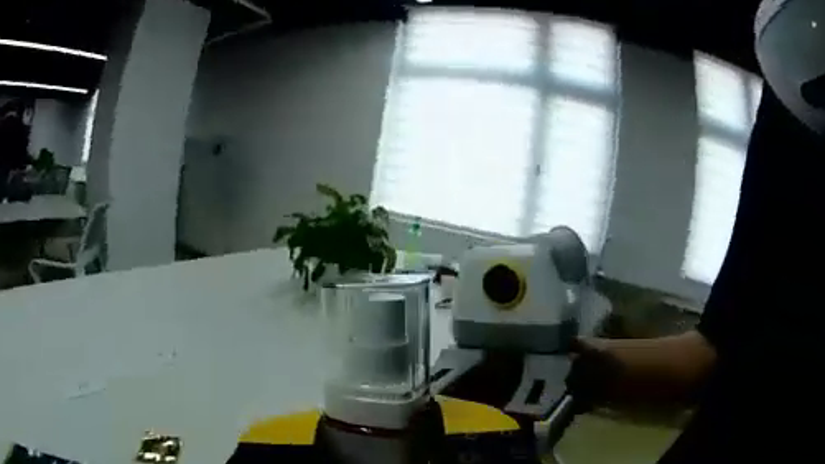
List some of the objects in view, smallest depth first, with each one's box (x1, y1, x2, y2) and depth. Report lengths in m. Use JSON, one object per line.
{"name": "green potted plant", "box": [273, 184, 395, 290], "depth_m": 1.069}
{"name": "white window blind", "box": [372, 8, 618, 252], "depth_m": 2.313}

